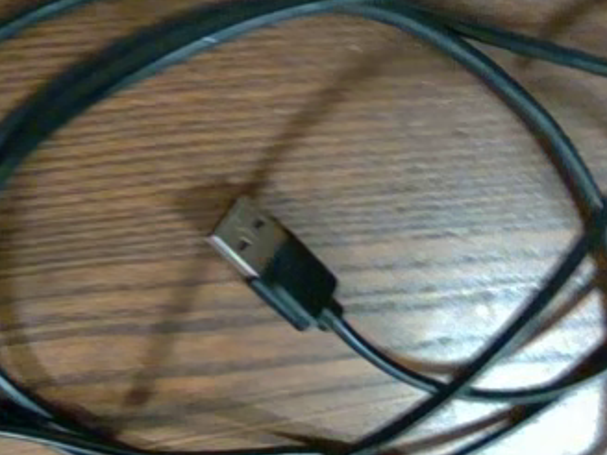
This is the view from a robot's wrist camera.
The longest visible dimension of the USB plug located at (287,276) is 0.03 m.
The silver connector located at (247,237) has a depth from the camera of 0.13 m.
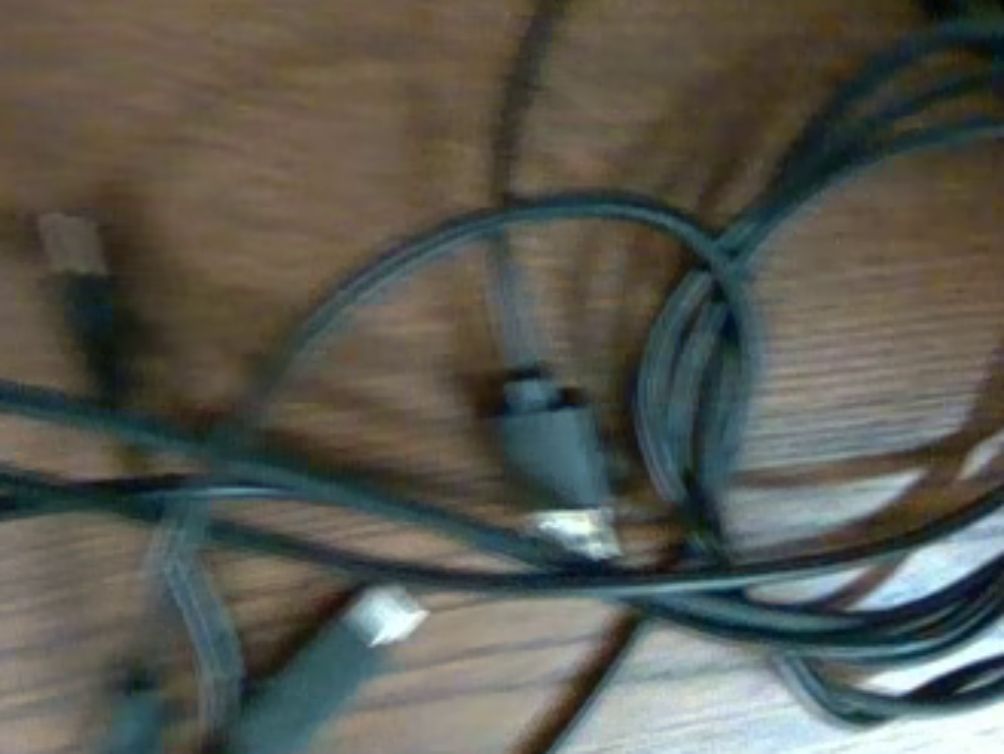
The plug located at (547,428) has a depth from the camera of 0.15 m.
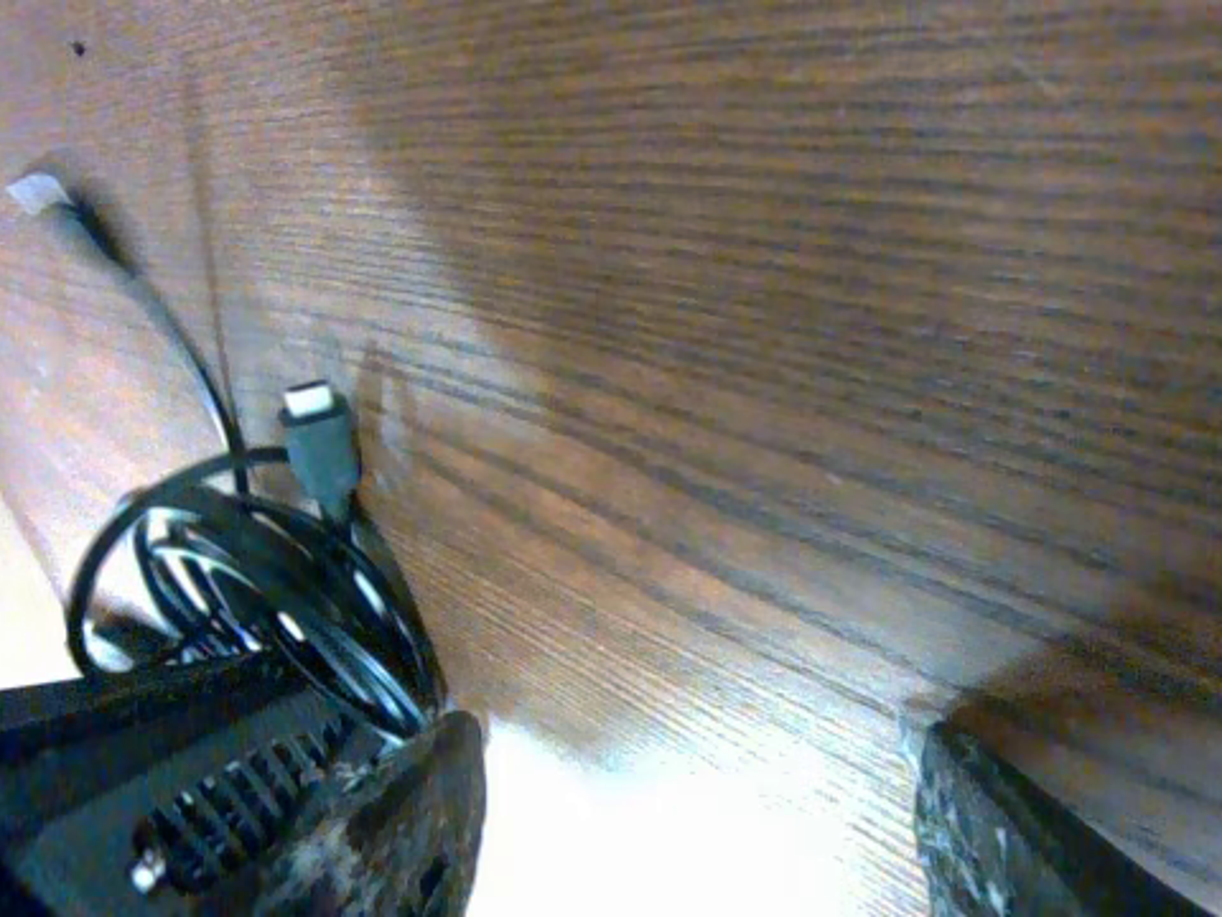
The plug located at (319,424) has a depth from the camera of 0.16 m.
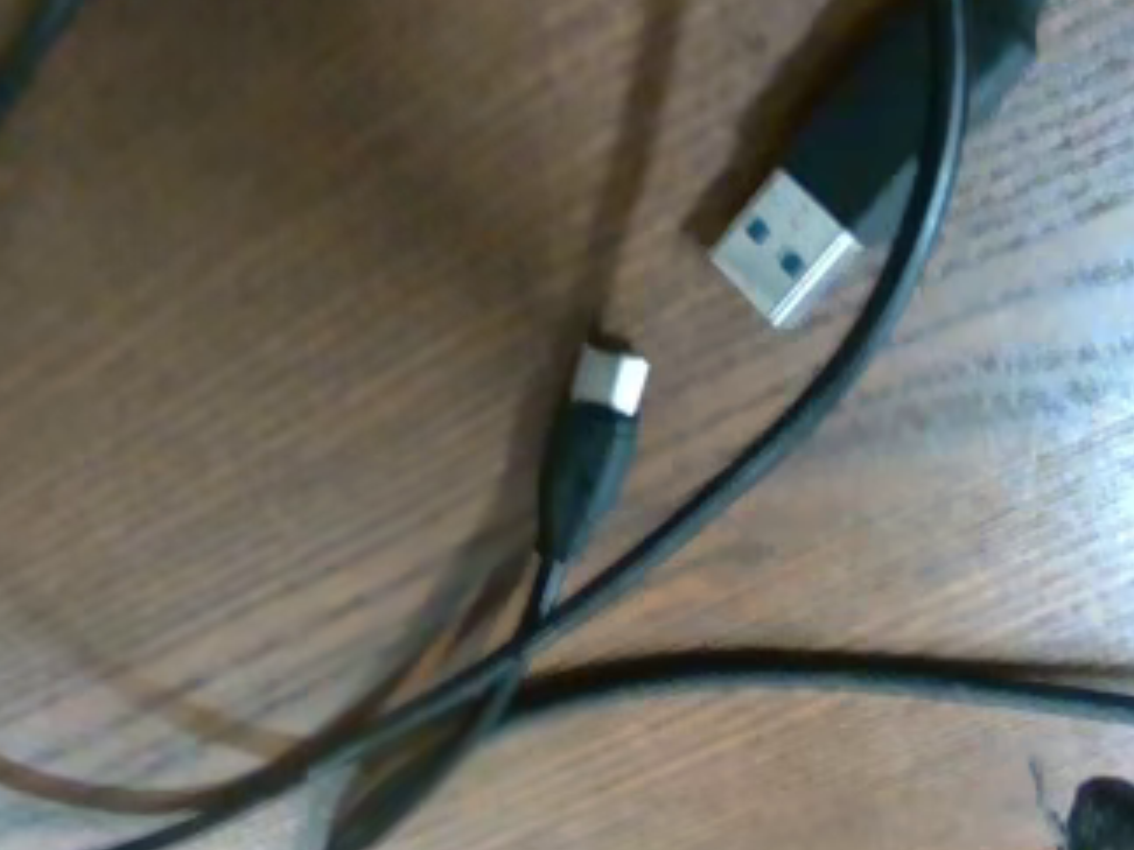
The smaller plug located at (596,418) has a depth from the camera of 0.14 m.
